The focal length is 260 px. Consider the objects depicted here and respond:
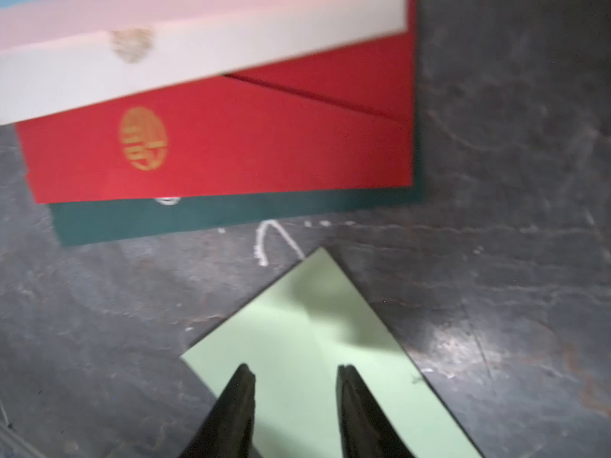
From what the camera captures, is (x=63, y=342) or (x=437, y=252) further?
(x=63, y=342)

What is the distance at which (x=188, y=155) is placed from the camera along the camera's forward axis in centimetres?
10.7

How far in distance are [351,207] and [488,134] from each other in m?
0.044

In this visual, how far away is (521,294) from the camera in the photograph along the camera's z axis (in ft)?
0.273

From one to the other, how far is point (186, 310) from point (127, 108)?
97 millimetres

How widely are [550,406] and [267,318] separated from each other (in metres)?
0.107

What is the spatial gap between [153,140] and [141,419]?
0.192 m

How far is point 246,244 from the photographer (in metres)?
0.114

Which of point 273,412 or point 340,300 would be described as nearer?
point 340,300

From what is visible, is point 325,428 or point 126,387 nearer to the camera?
point 325,428

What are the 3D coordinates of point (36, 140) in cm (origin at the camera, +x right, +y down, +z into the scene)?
(-15.3, -4.7, 14.2)

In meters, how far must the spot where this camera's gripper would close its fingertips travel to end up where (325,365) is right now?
0.025

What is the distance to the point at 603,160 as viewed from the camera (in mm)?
69

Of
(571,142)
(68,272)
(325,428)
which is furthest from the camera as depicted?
(68,272)

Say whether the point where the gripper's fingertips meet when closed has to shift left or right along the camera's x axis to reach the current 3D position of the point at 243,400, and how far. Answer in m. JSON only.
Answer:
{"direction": "left", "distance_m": 0.017}

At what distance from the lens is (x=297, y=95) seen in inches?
3.40

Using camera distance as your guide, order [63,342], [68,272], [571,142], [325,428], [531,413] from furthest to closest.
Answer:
1. [63,342]
2. [68,272]
3. [325,428]
4. [531,413]
5. [571,142]

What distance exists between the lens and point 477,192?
3.15 inches

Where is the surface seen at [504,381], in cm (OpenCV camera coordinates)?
(7.0, 5.0, 9.2)

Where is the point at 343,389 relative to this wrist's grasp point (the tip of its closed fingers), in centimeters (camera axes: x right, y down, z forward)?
(1.4, -0.1, -0.9)

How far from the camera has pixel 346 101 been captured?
0.272ft

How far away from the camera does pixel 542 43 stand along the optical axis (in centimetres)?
6.7

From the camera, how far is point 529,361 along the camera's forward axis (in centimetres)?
8.7

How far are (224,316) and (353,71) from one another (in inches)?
4.53

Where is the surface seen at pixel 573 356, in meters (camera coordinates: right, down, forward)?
(0.084, 0.037, 0.083)

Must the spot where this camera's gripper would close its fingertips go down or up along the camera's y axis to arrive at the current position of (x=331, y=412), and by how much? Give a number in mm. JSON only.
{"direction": "down", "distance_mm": 31}
